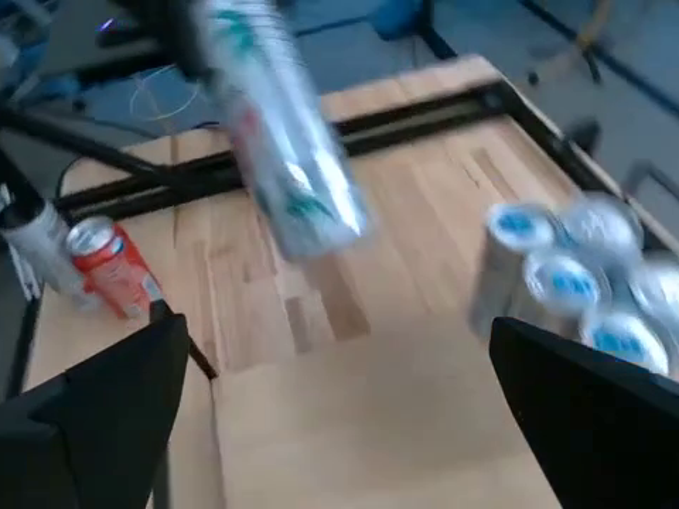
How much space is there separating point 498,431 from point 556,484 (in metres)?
0.333

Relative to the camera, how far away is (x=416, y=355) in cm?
43.9

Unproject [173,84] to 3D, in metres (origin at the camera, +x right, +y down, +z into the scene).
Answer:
(-0.902, -0.923, 2.413)

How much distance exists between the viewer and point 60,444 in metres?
0.056

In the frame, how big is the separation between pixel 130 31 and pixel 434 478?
97.4cm

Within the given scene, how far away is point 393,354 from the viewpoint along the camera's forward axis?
44.2 centimetres

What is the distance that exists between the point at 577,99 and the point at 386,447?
7.243ft

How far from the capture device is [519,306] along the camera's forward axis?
1.118 ft

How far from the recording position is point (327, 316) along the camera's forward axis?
20.79 inches

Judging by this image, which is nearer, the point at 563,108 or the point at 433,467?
the point at 433,467

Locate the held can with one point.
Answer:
[276,127]

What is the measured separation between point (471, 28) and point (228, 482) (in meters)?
2.806

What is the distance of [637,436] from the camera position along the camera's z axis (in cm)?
6.9

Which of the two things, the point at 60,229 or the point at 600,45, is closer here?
the point at 60,229

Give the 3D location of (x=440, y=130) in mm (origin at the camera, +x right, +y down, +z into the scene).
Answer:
(154, -191, 718)

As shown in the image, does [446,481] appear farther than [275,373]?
No

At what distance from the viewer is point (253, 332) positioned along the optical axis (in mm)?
521

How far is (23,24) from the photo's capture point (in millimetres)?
2237
